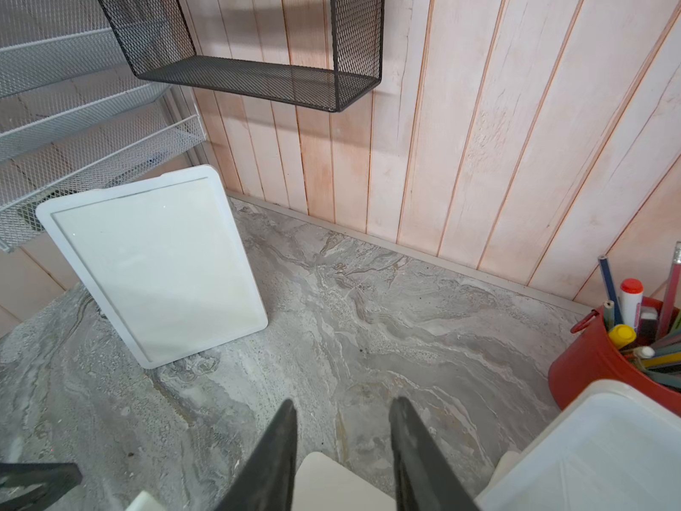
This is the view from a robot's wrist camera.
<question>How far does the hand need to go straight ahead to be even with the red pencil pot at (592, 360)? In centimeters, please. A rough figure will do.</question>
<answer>Around 15 cm to go.</answer>
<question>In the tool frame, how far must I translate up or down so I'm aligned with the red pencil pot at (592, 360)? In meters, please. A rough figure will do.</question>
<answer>Shift 0.13 m down.</answer>
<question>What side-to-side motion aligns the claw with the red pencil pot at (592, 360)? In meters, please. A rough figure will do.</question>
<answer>Something like 0.24 m right.</answer>
